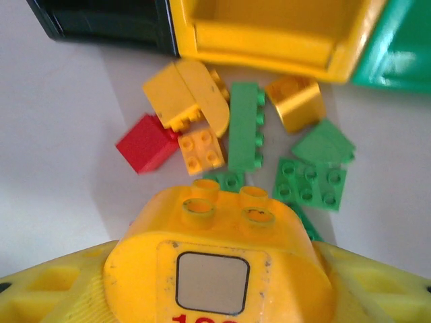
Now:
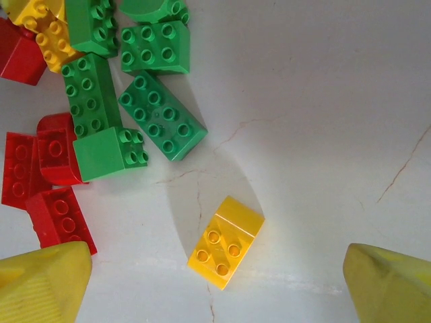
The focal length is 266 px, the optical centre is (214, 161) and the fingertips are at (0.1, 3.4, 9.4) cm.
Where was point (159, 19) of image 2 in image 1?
[331, 167]
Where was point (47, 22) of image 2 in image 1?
[195, 126]
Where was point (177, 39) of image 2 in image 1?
[341, 188]
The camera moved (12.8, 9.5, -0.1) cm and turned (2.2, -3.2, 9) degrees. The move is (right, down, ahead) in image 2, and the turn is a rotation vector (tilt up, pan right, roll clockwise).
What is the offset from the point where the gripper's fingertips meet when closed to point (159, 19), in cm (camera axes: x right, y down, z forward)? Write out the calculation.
Match in image 1: (331, 167)
Lens distortion: small
Without the rotation = (331, 167) rotated by (-2.2, 3.2, -9) degrees = (349, 157)
Shift in x = 349 - 159 = 190 px
Pixels from centre = 349 - 214 = 135 px
Depth = (focal length * move right - pixels from centre * move ahead) / shift = (266 * 12.8 - 135 * (-0.1)) / 190 = (3404.8 - (-13.5)) / 190 = 3418.3 / 190 = 18.0 cm
Right of the camera = (x - centre x) * depth / focal length = (159 - 214) * 18.0 / 266 = -3.7 cm
Down from the camera = (y - centre y) * depth / focal length = (19 - 161) * 18.0 / 266 = -9.6 cm
Offset = (right, down, depth) - fingertips = (-3.7, -9.6, 18.0) - (0.1, 3.4, 9.4) = (-3.8, -13.0, 8.6) cm
If I closed now, would that point be between the fingertips? no
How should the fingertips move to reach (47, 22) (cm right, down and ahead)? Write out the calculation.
Match in image 1: (195, 126)
Lens distortion: small
Without the rotation = (195, 126) rotated by (-2.2, 3.2, -9) degrees = (205, 139)
Shift in x = 205 - 47 = 158 px
Pixels from centre = 205 - 214 = -9 px
Depth = (focal length * move right - pixels from centre * move ahead) / shift = (266 * 12.8 - (-9) * (-0.1)) / 158 = (3404.8 - 0.9) / 158 = 3403.9 / 158 = 21.5 cm
Right of the camera: about -13.7 cm
Down from the camera: about -11.4 cm
Offset = (right, down, depth) - fingertips = (-13.7, -11.4, 21.5) - (0.1, 3.4, 9.4) = (-13.8, -14.8, 12.1) cm
If I closed now, would that point be between the fingertips? no
